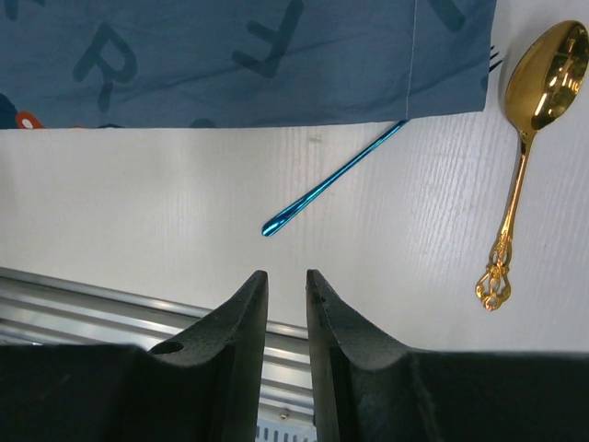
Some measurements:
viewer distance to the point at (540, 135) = 24.8 centimeters
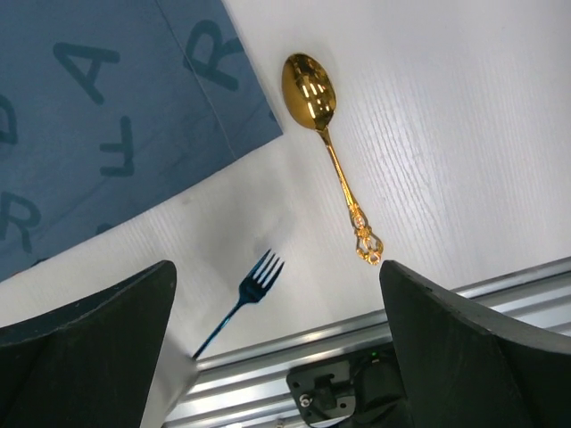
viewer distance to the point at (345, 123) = 31.4 centimeters
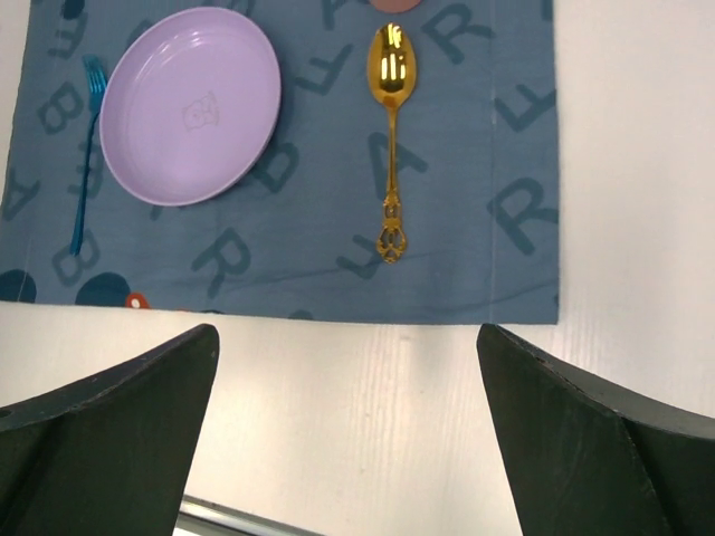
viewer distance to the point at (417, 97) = 38.4 centimeters
